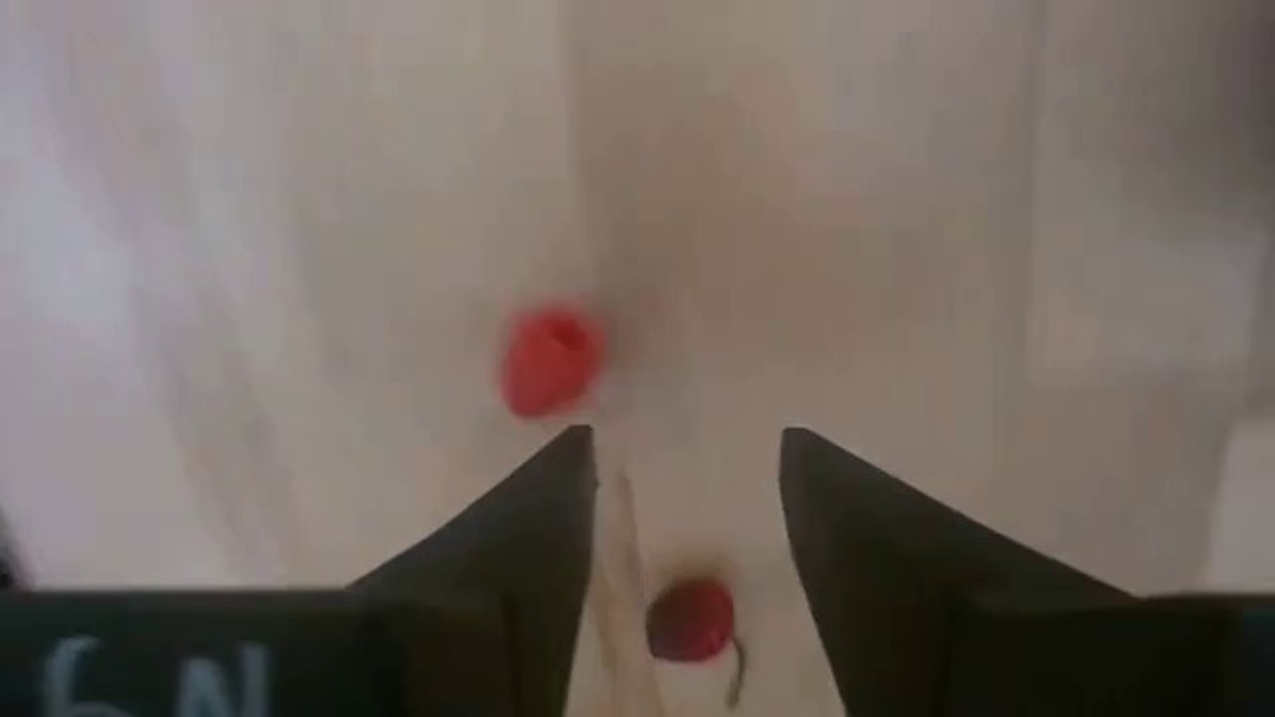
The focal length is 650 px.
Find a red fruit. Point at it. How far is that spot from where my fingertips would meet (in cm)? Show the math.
Where the fingertips would meet: at (699, 466), depth ≈ 10.9 cm
Red fruit: at (550, 367), depth ≈ 14.4 cm
Ahead = object depth − fingertip depth = 14.4 − 10.9 = 3.5 cm
Right of the fingertips ≈ -3.0 cm
Down from the fingertips ≈ -1.6 cm
Total distance = √(ahead² + right² + down²) = √(3.5² + (-3.0)² + (-1.6)²) = 4.9 cm
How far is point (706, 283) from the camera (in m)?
0.149
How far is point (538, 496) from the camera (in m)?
0.077
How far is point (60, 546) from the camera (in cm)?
18.4
